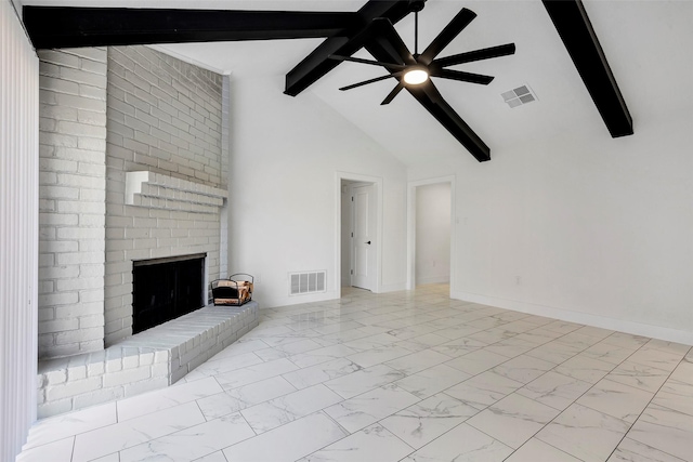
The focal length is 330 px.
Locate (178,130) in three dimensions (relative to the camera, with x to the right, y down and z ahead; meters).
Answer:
(-1.74, -1.04, 3.43)

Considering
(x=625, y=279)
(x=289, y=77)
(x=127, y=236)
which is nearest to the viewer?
(x=127, y=236)

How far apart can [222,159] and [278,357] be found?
2.58m

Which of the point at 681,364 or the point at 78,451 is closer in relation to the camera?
the point at 78,451

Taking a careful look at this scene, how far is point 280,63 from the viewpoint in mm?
4414

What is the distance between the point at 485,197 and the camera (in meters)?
5.30

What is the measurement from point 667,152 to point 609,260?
4.33ft

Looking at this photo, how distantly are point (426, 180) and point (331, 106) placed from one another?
2.16 metres

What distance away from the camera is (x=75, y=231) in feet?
7.75

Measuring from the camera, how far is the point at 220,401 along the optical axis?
7.30ft

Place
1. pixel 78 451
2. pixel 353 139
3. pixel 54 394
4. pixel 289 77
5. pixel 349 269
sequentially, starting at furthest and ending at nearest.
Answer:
1. pixel 349 269
2. pixel 353 139
3. pixel 289 77
4. pixel 54 394
5. pixel 78 451

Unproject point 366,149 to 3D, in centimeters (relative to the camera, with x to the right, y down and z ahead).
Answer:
(36, -146, 593)

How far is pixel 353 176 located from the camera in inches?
227

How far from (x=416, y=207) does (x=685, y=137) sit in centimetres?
420

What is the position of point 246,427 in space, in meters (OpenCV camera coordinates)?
(-0.59, 1.15, 1.94)

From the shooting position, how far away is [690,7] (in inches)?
106

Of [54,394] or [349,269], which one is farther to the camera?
[349,269]

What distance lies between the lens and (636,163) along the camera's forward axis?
12.5 ft

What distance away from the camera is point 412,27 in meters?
3.57

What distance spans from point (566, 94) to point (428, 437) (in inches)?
155

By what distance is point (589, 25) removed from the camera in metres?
2.90

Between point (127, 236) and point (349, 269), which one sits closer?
point (127, 236)

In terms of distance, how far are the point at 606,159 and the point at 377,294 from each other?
12.5ft
